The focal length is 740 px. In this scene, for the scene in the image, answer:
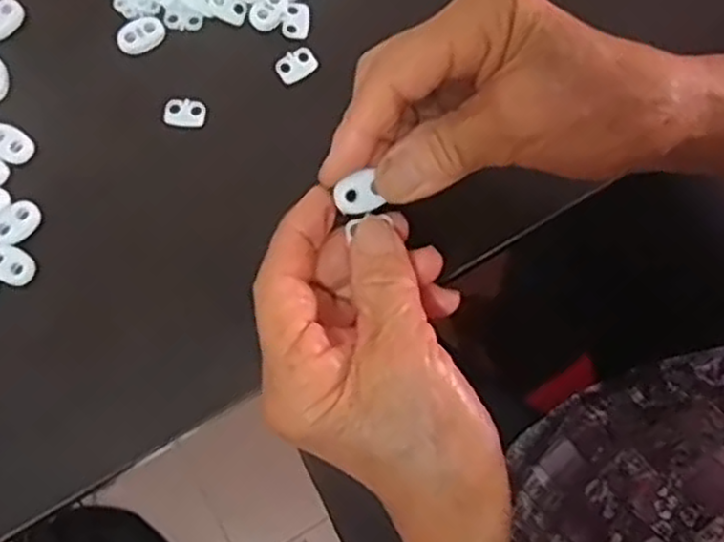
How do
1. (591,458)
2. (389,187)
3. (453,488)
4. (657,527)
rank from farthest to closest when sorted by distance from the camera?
(591,458) > (657,527) > (389,187) > (453,488)

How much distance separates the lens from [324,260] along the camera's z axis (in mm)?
279

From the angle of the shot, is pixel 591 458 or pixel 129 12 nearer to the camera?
pixel 129 12

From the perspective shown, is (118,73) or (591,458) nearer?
(118,73)

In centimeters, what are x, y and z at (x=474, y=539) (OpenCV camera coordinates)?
(3.7, 8.8, 24.3)

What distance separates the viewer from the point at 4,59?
0.35m

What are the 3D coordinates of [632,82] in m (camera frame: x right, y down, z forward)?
(0.087, -0.061, 0.239)

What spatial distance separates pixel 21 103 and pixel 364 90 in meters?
0.18

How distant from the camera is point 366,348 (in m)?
0.24

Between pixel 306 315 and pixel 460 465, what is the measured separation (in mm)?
70

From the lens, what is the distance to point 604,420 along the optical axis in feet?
1.41

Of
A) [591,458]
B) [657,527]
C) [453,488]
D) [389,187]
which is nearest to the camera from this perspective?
[453,488]

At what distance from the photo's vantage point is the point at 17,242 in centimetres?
32.9

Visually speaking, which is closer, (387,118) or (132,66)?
(387,118)

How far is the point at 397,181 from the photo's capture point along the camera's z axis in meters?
0.27

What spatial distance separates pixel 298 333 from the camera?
243 mm

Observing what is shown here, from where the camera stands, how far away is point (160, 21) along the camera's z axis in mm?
357

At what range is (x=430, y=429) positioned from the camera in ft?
0.77

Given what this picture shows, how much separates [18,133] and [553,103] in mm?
242

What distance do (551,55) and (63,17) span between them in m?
0.24

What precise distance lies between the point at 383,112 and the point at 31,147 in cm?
18.0

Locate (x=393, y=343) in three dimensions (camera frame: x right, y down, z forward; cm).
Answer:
(1.0, 2.4, 24.1)
